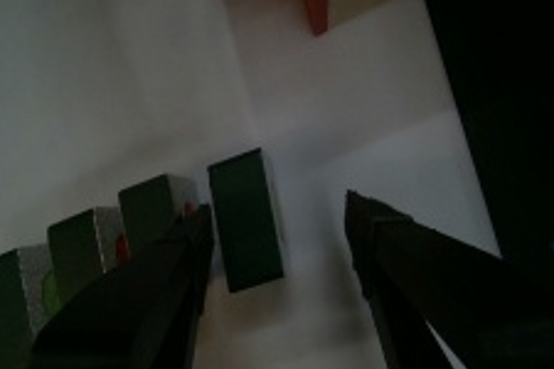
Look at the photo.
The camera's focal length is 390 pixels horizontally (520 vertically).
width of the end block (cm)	1.9
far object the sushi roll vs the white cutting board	white cutting board
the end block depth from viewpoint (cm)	12.9
